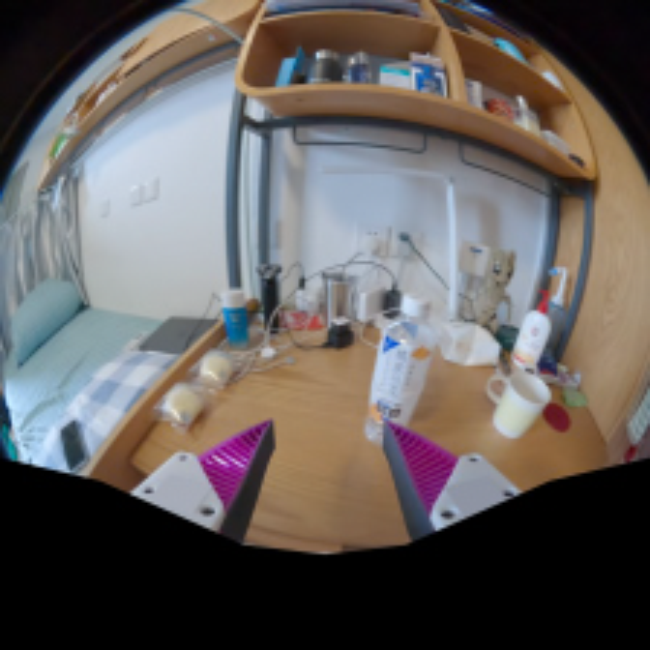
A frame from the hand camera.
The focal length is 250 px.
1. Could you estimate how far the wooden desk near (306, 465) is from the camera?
29.2 cm
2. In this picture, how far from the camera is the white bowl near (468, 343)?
47.9 cm
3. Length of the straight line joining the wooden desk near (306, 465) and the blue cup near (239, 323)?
30.9 cm
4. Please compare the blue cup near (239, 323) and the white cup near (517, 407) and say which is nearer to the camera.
the white cup
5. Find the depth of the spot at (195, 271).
77.7 cm
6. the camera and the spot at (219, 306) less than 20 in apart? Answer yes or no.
no
